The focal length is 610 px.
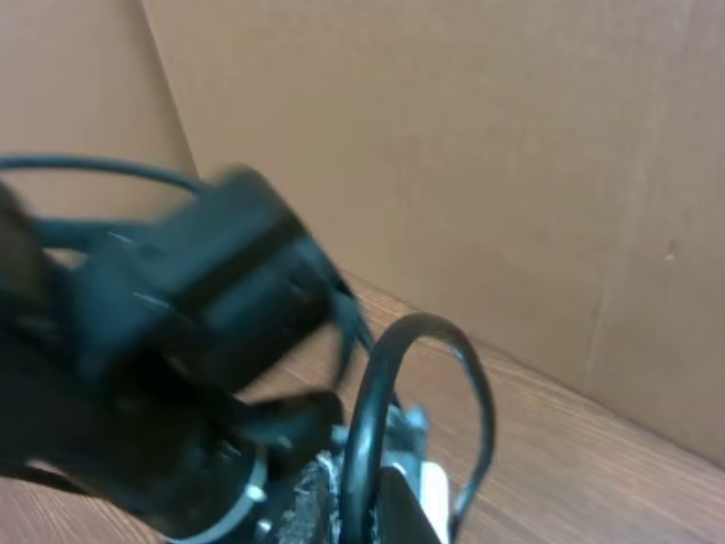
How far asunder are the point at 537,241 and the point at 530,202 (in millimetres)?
44

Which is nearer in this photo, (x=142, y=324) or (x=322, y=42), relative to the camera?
(x=142, y=324)

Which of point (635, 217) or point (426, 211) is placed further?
point (426, 211)

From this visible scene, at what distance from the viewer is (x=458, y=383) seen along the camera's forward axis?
2.292 feet

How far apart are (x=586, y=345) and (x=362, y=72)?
0.36 meters

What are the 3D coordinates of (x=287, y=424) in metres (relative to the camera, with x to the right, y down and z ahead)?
(-0.035, 0.071, 0.287)

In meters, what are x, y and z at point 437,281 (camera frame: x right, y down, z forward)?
(0.089, 0.011, 0.726)

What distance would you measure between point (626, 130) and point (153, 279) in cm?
38.6

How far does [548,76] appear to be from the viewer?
1.548ft

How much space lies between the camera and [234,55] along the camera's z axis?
0.74 metres

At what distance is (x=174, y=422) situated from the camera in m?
0.22

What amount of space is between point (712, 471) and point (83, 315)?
1.978ft

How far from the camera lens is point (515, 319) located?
26.38 inches

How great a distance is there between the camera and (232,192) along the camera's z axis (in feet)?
0.69

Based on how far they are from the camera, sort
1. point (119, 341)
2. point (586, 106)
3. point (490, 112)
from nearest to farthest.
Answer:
1. point (119, 341)
2. point (586, 106)
3. point (490, 112)

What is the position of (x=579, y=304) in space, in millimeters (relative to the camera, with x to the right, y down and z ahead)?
(211, 31, 592)

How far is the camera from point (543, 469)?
1.996 feet

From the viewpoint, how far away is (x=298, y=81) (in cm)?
68.7

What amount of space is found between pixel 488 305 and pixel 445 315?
80mm

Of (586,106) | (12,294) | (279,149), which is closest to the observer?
(12,294)

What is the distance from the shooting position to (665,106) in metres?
0.42

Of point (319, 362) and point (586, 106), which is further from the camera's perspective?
point (319, 362)

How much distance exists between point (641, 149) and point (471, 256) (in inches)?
9.31
